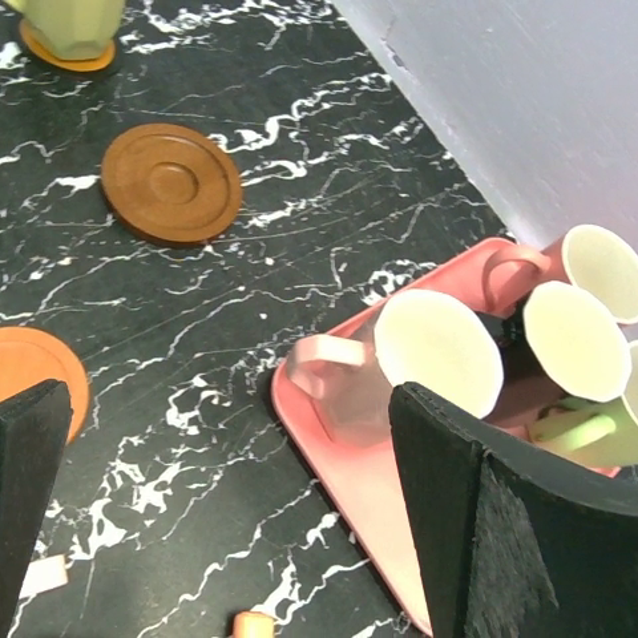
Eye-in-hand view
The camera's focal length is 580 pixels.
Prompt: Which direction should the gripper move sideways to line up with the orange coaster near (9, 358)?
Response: left

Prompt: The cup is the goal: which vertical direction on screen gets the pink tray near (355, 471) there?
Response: up

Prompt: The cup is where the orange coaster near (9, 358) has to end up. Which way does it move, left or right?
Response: right

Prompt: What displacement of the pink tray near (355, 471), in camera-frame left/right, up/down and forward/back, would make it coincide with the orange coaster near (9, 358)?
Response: left 221 mm; up 82 mm; back 51 mm

